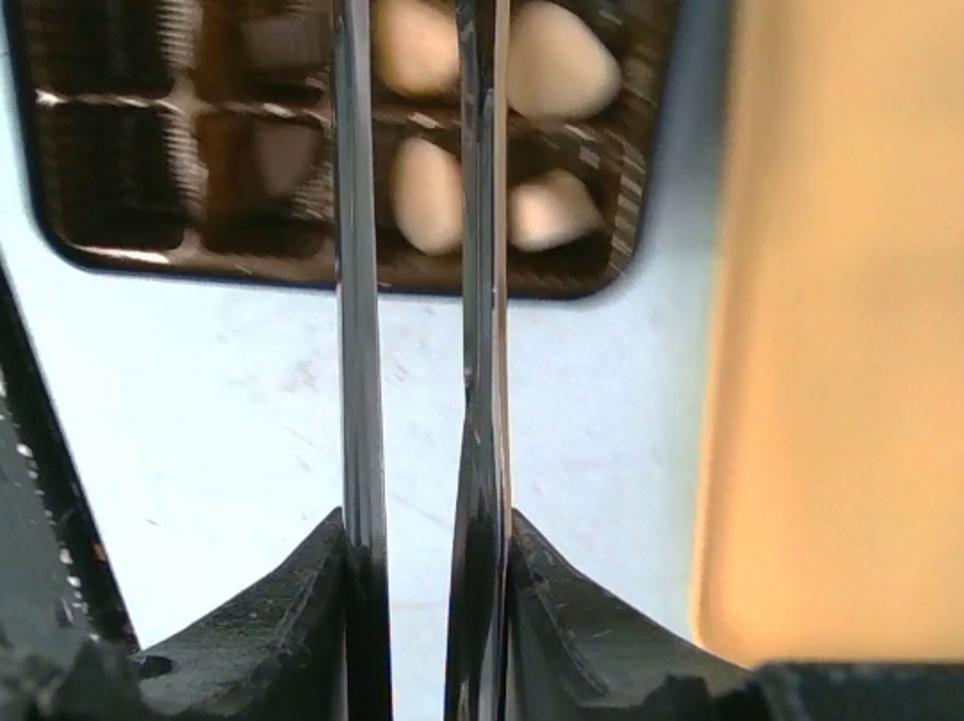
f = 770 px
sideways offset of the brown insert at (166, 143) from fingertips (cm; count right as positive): -8.7
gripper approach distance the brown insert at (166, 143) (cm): 15.6
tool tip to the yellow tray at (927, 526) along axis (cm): 8.7
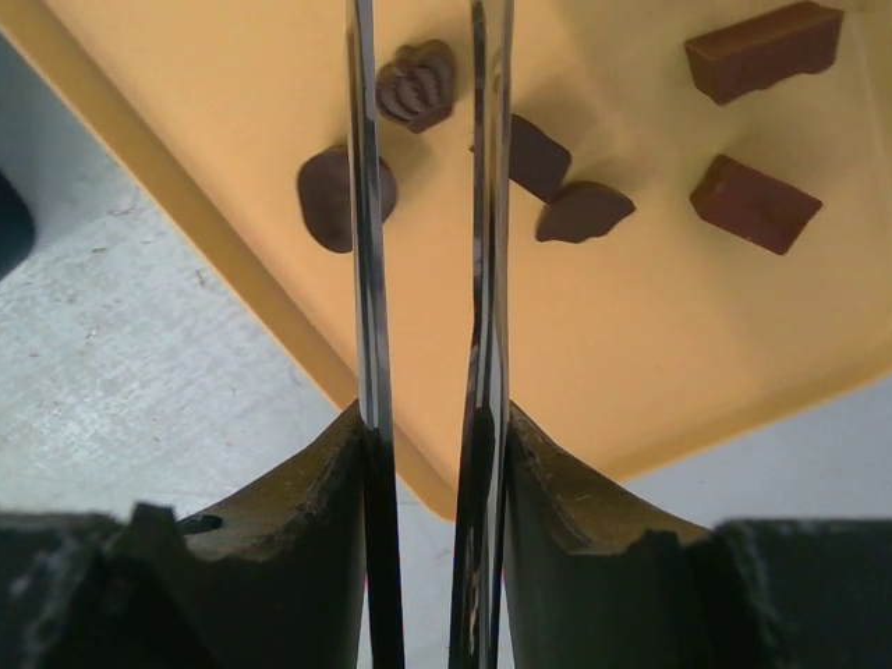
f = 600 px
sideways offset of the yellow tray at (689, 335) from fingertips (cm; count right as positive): 10.3
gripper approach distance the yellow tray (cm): 7.1
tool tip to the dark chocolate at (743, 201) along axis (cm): 7.6
